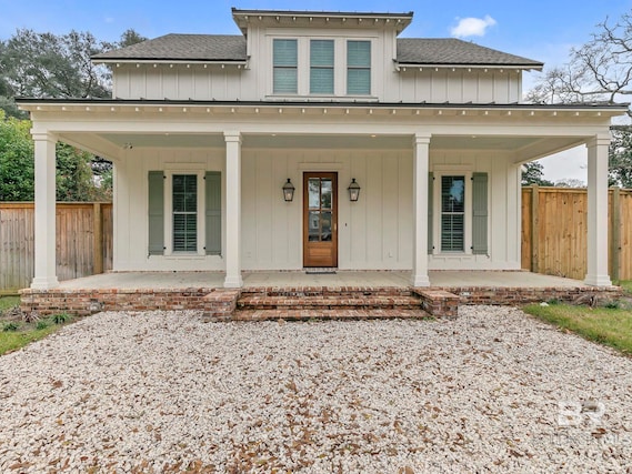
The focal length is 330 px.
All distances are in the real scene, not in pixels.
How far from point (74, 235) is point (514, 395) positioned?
26.7 ft

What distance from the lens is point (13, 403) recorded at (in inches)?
102

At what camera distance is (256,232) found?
727 centimetres

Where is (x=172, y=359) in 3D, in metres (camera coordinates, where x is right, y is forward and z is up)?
(-1.49, 3.45, -1.27)

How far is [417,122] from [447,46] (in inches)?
175

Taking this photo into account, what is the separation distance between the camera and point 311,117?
216 inches

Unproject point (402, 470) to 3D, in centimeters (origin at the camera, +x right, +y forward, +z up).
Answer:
(49, 189, -131)

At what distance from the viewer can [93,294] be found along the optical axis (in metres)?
5.29

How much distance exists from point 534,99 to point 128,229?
1598 cm

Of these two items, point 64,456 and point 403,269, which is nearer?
point 64,456

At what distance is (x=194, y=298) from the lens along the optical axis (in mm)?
5409

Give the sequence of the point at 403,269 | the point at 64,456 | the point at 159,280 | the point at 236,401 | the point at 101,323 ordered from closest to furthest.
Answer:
the point at 64,456
the point at 236,401
the point at 101,323
the point at 159,280
the point at 403,269

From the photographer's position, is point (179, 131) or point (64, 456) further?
point (179, 131)

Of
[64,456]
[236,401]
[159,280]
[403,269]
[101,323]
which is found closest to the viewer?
[64,456]

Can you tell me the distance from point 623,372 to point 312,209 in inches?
216

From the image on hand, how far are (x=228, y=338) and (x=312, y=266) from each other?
3518 millimetres

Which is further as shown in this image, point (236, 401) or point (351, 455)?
point (236, 401)

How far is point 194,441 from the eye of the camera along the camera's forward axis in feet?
6.97

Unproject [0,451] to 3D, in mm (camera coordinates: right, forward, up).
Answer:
(-1935, 2032, -1314)

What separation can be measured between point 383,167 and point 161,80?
205 inches

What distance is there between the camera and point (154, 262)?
717 cm

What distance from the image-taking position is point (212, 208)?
718cm

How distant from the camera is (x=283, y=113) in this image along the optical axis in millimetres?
5448
